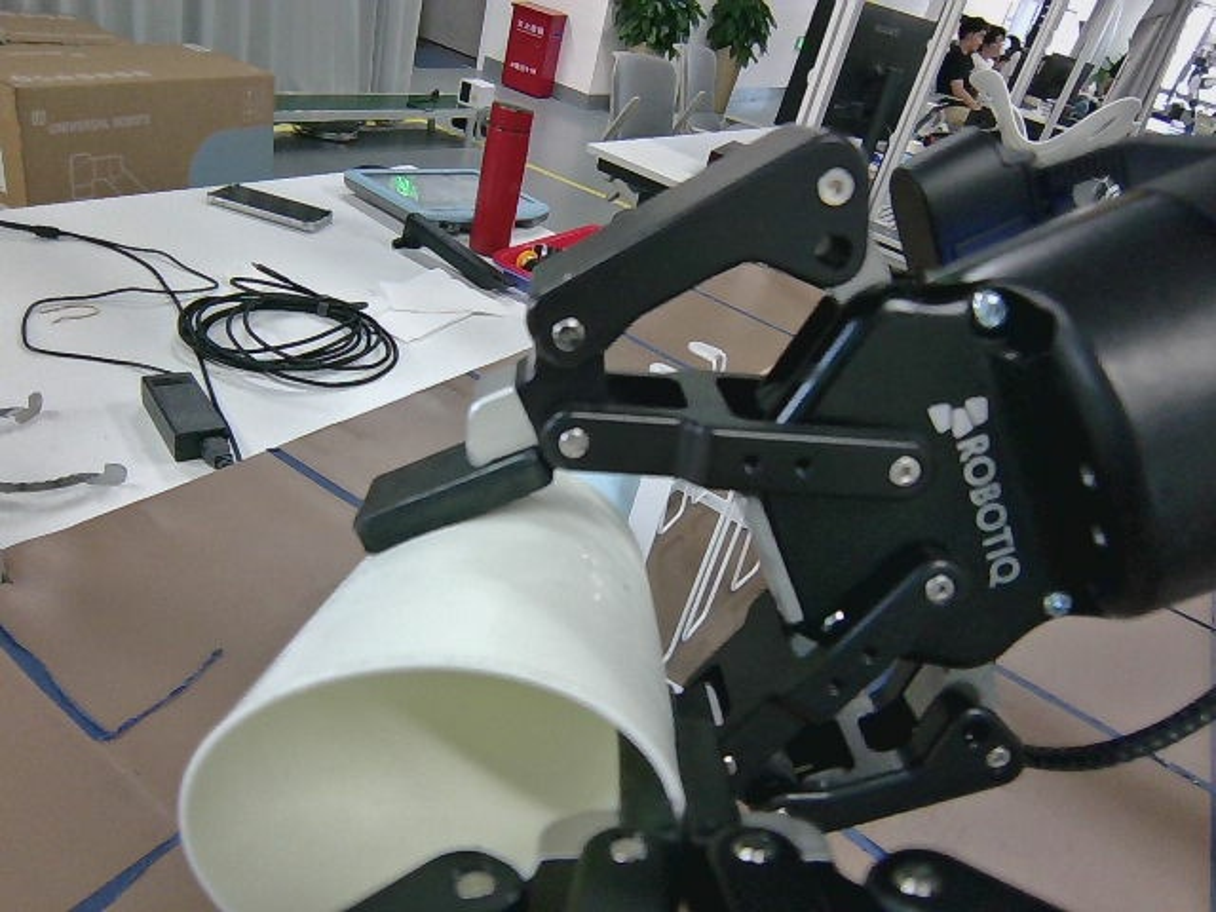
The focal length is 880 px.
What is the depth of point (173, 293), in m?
1.021
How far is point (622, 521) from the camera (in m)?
0.200
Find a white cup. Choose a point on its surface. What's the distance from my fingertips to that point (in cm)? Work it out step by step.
Where the fingertips would meet: pixel (681, 775), depth ≈ 16.0 cm
White cup: pixel (445, 711), depth ≈ 18.8 cm
Ahead = object depth − fingertip depth = 18.8 − 16.0 = 2.8 cm
Right of the fingertips ≈ -4.8 cm
Down from the fingertips ≈ -0.4 cm
Total distance = √(ahead² + right² + down²) = √(2.8² + (-4.8)² + (-0.4)²) = 5.6 cm
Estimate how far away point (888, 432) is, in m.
0.155
